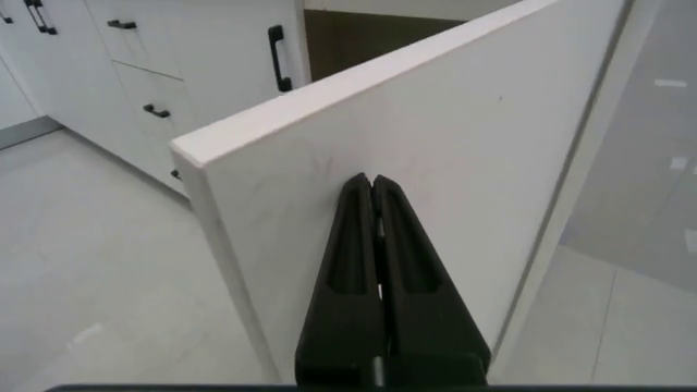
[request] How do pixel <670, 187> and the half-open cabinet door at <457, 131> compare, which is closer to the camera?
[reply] The half-open cabinet door at <457, 131>.
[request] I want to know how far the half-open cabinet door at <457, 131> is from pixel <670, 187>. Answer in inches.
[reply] About 34.3 inches.
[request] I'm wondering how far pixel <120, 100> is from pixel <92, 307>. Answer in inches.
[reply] About 23.1 inches.
